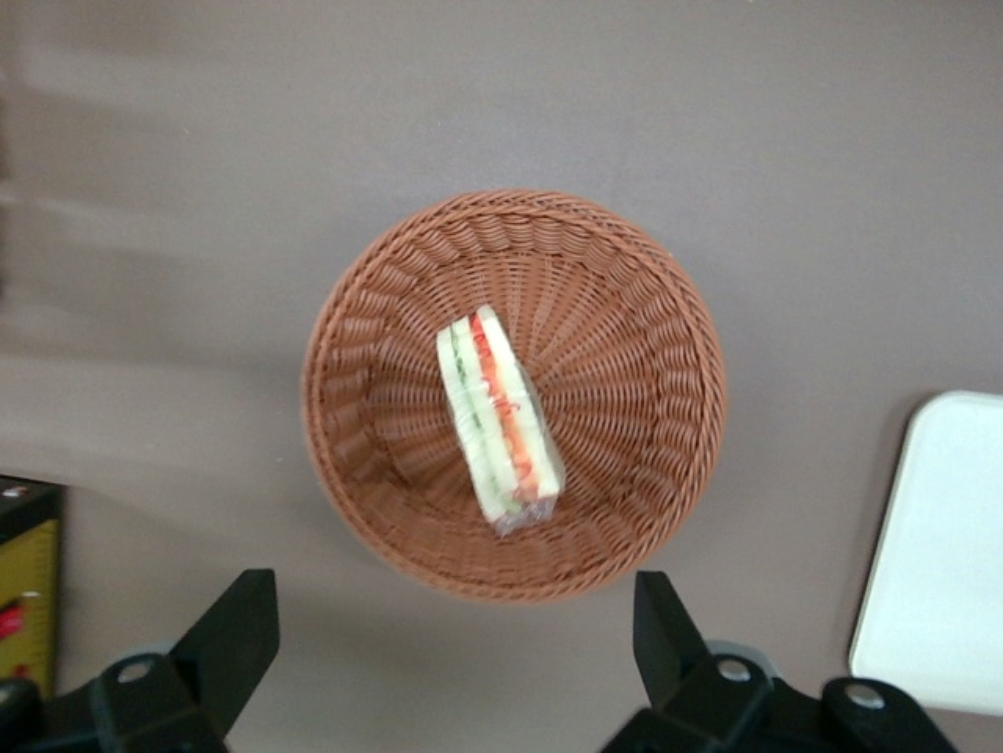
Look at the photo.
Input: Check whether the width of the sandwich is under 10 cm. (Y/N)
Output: Y.
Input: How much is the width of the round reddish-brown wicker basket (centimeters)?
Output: 28.9
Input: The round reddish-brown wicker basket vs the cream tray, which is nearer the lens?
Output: round reddish-brown wicker basket
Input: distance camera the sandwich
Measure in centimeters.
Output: 37.5
